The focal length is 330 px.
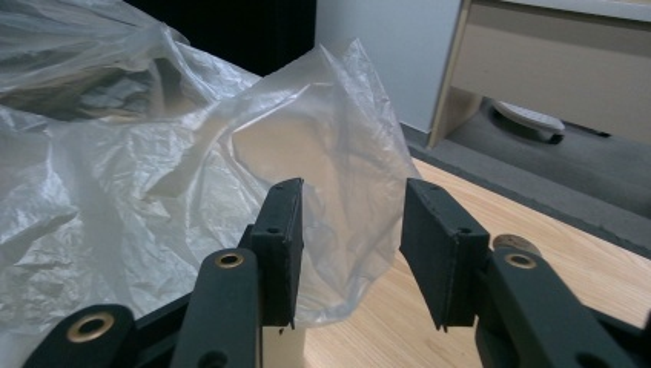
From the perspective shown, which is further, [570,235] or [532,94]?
[532,94]

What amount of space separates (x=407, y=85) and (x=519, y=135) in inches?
27.20

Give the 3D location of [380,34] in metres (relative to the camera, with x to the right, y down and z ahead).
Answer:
(0.250, -0.673, 1.498)

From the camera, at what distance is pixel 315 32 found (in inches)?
67.46

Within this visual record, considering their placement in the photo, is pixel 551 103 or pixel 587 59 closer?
pixel 587 59

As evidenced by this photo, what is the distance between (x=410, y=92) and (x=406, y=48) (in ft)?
0.656

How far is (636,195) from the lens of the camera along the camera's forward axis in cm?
136.2

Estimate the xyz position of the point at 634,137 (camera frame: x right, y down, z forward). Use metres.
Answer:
(1.037, -0.156, 1.108)

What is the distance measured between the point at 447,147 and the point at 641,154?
941 millimetres

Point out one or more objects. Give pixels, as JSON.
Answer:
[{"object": "clear plastic bag", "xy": [323, 154]}]

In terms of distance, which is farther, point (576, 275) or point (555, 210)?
point (555, 210)

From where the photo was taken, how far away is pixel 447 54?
135.9 centimetres

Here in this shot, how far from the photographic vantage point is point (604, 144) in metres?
1.670

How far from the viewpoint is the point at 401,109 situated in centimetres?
163.2

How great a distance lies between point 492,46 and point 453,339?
4.240 ft

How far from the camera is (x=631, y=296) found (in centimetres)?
31.4

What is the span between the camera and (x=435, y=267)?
7.9 centimetres

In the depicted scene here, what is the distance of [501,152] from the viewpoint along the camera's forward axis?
159.5 centimetres
